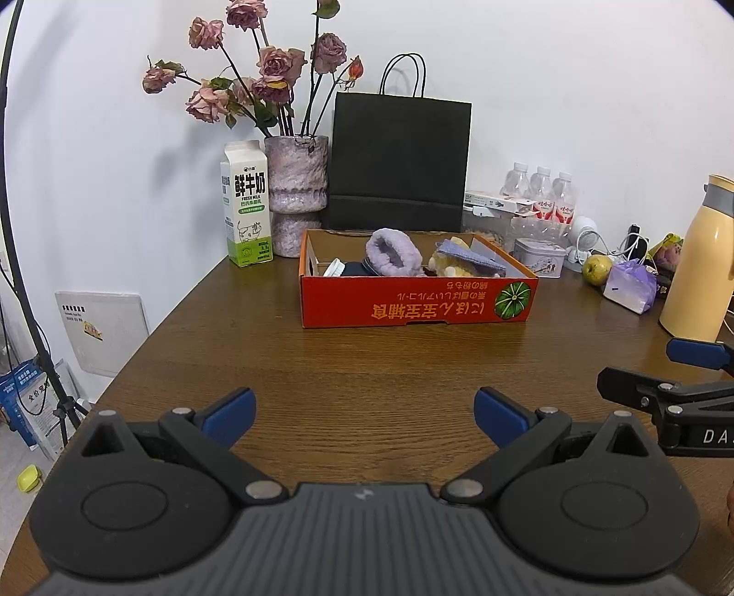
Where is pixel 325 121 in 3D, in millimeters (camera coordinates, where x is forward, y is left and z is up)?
(651, 85, 394)

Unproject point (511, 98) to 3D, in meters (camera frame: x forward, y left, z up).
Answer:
(0.610, -0.325, 0.461)

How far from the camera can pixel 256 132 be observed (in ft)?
2.141

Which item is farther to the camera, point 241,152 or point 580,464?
point 241,152

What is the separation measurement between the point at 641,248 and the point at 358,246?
0.767 metres

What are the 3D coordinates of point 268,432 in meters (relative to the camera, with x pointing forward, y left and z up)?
(0.272, 0.083, -0.108)

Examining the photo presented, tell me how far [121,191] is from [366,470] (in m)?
0.893

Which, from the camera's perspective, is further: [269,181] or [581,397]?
[269,181]

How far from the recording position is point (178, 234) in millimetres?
754

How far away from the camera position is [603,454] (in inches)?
2.38

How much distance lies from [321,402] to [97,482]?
0.886 feet

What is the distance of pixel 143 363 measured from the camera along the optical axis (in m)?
0.338

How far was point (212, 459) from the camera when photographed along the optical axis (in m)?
0.067

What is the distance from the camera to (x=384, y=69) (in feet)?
1.937

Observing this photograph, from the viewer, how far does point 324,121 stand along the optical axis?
653 millimetres

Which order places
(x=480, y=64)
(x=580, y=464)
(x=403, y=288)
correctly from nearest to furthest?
(x=580, y=464) → (x=403, y=288) → (x=480, y=64)

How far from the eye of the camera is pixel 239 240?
590mm

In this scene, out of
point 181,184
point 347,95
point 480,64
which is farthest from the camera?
point 181,184

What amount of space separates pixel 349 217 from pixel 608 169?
26.78 inches

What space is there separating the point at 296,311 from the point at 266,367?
0.132 meters

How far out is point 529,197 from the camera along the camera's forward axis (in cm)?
67.8

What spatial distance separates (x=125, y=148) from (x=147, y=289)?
1.296 ft
